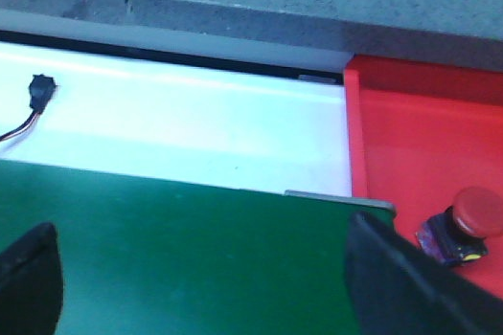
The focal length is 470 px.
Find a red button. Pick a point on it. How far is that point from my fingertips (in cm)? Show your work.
Where the fingertips would meet: at (210, 254), depth: about 11.7 cm
Red button: at (479, 210), depth: about 32.6 cm
Forward = object depth - fingertip depth = 32.6 - 11.7 = 20.9 cm
Right of the fingertips: about 19.0 cm
Down from the fingertips: about 2.7 cm
Straight-line distance = sqrt(forward^2 + right^2 + down^2) = sqrt(20.9^2 + 19.0^2 + 2.7^2) = 28.4 cm
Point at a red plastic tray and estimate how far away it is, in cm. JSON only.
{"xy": [427, 123], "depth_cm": 46.2}
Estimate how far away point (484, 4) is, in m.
0.428
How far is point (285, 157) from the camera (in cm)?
43.6
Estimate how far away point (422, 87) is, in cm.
47.0
